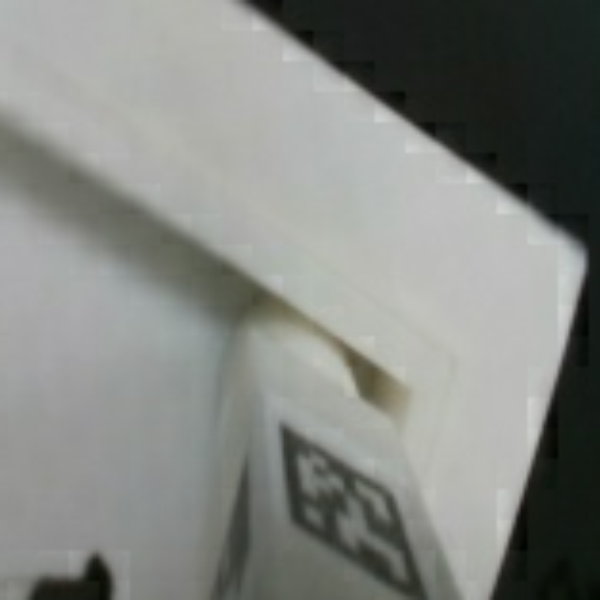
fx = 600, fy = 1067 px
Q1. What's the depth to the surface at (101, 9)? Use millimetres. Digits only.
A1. 110

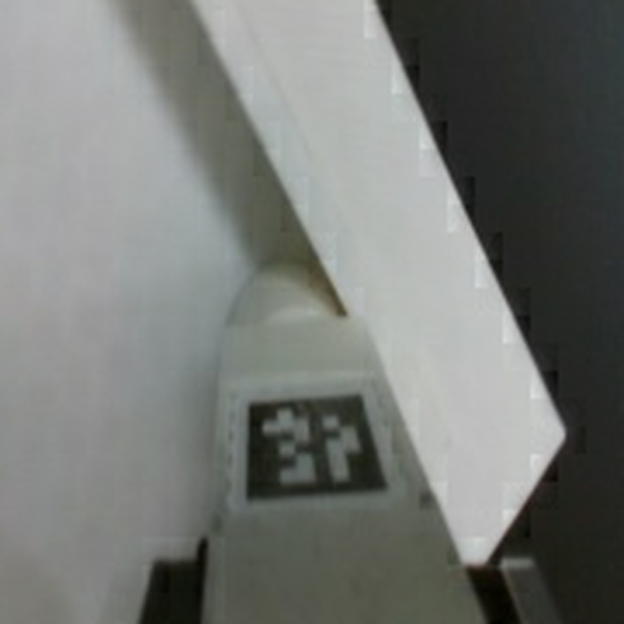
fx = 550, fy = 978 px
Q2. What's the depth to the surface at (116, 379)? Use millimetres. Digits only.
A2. 142

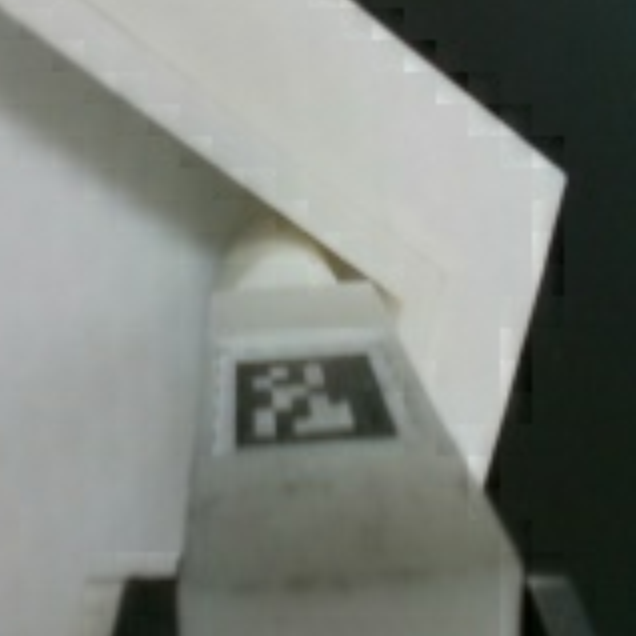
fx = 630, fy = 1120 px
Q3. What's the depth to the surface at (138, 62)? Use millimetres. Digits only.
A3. 117

